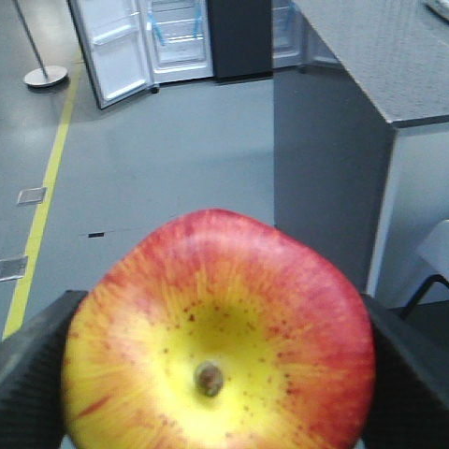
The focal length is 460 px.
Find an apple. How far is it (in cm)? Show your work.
Pixel: (224, 337)
Edges: (69, 329), (370, 329)
Size in the image = 370 - 69 = 301 px
Physical size ≈ 6.0 cm
Depth = focal length · physical size / size in the image = 460 · 6.0 / 301 = 9.2 cm
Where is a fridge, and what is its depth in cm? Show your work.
Pixel: (140, 44)
Edges: (83, 55), (207, 19)
Size in the image = √((207 - 83)² + (55 - 19)²) = 129 px
Physical size ≈ 75.7 cm
Depth = focal length · physical size / size in the image = 460 · 75.7 / 129 = 269.9 cm
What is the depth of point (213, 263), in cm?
9.5
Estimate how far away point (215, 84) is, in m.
2.850
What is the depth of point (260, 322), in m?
0.093
